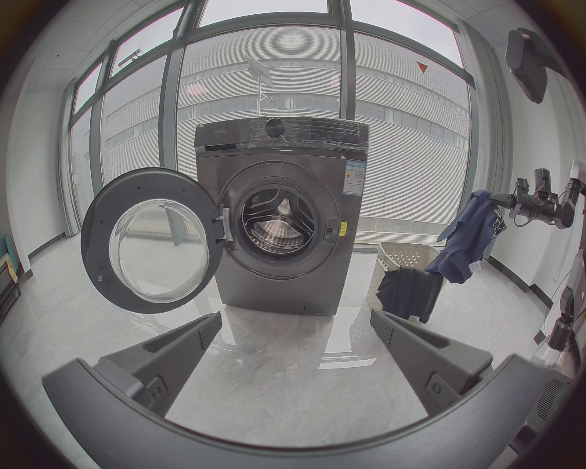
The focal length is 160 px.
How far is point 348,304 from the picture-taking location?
810mm

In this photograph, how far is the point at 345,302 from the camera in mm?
821

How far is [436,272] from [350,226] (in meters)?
0.459

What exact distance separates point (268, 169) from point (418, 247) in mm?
880

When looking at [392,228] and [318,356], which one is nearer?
[318,356]

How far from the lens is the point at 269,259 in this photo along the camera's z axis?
632 millimetres

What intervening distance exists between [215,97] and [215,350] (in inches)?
66.12

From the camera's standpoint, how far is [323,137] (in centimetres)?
42.3

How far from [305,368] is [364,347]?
27.4 centimetres

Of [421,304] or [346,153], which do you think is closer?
[346,153]

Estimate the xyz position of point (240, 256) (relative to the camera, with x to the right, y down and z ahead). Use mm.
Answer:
(-217, 93, 624)

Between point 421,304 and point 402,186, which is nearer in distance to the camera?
point 421,304

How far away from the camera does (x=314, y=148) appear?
17.25 inches

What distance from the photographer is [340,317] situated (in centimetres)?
72.8

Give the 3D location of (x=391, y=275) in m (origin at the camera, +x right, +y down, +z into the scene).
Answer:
(0.399, 0.171, 0.568)

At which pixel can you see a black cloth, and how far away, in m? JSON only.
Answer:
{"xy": [410, 292], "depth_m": 0.519}

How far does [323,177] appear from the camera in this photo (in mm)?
477

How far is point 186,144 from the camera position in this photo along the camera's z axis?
1.100m
